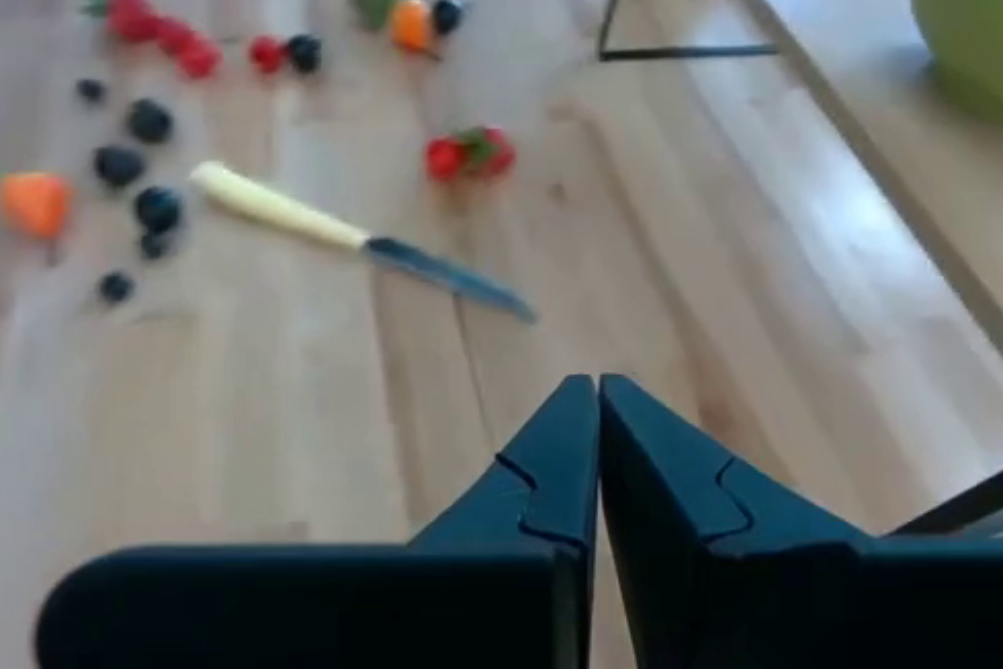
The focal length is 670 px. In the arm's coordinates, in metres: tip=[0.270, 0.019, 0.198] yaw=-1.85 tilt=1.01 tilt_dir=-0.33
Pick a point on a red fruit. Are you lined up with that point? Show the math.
Red fruit: pixel (443, 156)
Going straight down, the gripper lands at: (525, 642)
Gap right in the image ≈ -0.060 m
Gap up in the image ≈ 0.266 m
Image right, in the arm's axes = (cos(yaw), sin(yaw)) = (cos(-1.85), sin(-1.85)) = (-0.276, -0.961)
Image up, in the arm's axes = (-sin(yaw), cos(yaw)) = (0.961, -0.276)
Move = gap right × image right + gap up × image up = -0.060 × (-0.276, -0.961) + 0.266 × (0.961, -0.276) = (0.272, -0.016) m
Target = tip + move = (0.270, 0.019) + (0.272, -0.016) = (0.542, 0.003) m
Length of the move = √(0.272² + (-0.016)²) = 0.272 m
Lined up (within 0.02 m)? 0.272 ≥ 0.02, so no
